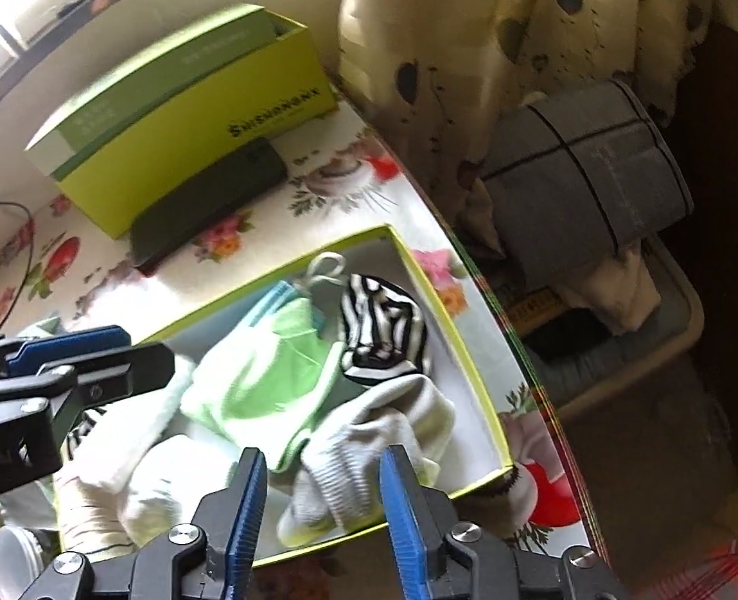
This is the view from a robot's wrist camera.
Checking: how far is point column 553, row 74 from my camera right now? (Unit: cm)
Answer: roughly 55.9 cm
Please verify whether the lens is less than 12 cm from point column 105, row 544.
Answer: no
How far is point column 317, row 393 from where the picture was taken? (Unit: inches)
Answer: roughly 7.4 in
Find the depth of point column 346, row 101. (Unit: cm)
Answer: roughly 37.7 cm
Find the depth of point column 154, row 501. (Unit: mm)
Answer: roughly 166 mm
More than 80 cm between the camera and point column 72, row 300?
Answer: no
